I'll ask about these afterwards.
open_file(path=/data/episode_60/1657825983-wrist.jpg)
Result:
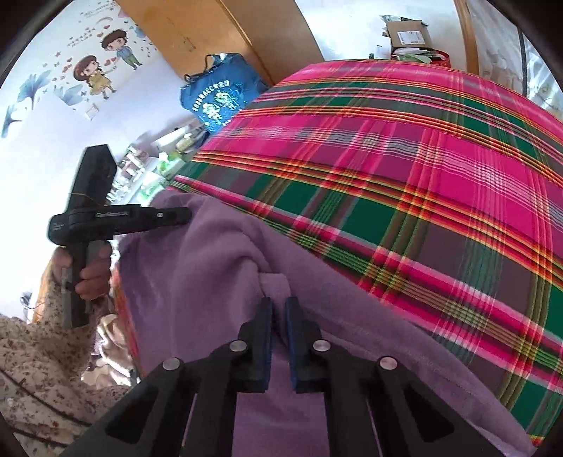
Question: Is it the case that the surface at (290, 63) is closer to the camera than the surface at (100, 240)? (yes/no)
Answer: No.

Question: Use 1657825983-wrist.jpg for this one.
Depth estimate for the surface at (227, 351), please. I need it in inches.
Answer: Approximately 3.0 inches.

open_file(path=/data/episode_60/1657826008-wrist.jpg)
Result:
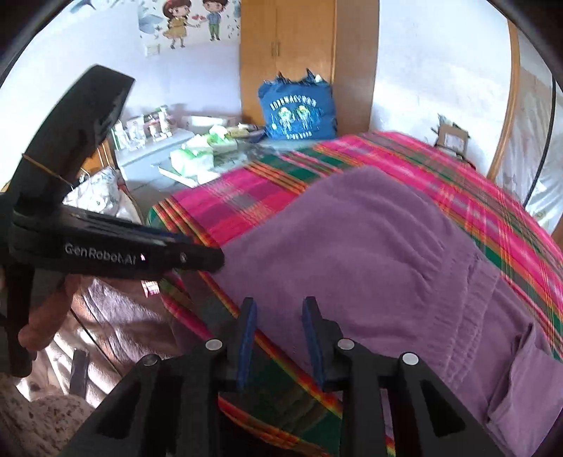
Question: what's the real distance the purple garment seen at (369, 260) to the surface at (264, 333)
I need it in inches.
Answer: About 3.7 inches apart.

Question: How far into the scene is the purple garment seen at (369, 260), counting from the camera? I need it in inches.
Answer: Roughly 6.2 inches.

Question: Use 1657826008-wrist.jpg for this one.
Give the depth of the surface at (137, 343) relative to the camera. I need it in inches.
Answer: I'd say 13.5 inches.

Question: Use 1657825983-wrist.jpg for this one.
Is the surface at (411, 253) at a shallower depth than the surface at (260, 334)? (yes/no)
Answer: No.

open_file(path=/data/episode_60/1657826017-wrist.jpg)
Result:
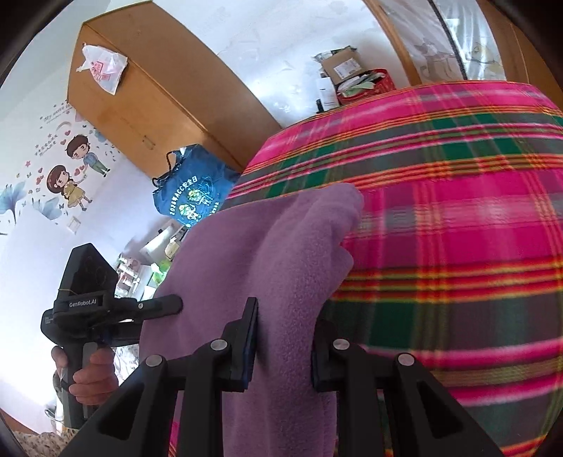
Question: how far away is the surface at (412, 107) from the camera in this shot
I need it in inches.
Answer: About 10.0 inches from the camera.

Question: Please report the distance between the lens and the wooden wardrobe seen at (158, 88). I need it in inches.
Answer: 28.2 inches.

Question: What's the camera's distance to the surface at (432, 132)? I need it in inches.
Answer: 7.9 inches.

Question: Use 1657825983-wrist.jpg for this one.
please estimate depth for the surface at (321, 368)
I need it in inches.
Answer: Depth: 2.8 inches.

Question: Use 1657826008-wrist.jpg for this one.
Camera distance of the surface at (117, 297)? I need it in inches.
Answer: That's 16.4 inches.

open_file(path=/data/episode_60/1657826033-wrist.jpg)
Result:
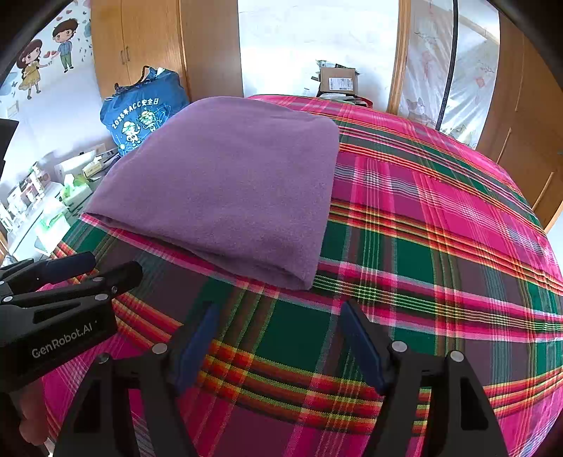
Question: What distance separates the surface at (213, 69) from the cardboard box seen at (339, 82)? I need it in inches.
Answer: 27.0 inches or so.

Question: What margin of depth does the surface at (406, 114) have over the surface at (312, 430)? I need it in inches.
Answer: About 41.1 inches.

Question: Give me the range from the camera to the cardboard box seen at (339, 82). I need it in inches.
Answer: 34.4 inches or so.

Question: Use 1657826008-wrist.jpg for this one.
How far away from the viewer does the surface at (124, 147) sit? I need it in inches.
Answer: 35.1 inches, roughly.

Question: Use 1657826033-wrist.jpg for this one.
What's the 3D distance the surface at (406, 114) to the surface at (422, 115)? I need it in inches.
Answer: Roughly 4.9 inches.

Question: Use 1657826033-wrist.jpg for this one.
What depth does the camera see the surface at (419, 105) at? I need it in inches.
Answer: 41.3 inches, roughly.

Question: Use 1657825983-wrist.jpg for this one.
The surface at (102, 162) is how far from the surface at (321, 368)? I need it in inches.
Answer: My estimate is 11.0 inches.

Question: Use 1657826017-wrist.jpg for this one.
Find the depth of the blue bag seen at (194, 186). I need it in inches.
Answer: Maybe 27.9 inches.

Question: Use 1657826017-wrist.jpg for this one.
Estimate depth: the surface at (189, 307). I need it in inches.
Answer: It's about 6.7 inches away.

